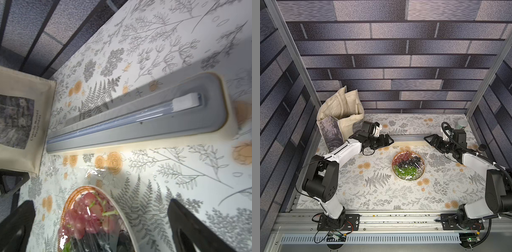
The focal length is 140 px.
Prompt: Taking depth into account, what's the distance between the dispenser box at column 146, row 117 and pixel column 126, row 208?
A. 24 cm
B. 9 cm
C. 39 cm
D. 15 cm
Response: D.

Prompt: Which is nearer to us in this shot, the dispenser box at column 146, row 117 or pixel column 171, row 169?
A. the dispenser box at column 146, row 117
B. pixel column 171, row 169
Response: A.

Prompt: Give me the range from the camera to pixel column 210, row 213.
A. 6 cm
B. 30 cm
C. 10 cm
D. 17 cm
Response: D.

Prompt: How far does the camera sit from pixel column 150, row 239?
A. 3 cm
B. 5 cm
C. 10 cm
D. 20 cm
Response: D.

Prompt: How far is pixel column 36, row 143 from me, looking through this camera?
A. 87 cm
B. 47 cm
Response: B.

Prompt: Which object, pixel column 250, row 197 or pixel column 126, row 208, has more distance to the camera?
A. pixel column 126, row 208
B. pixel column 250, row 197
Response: A.

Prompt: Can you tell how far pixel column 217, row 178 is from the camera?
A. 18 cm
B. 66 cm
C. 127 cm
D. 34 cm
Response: A.

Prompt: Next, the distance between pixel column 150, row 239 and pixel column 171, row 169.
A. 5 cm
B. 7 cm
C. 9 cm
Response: C.

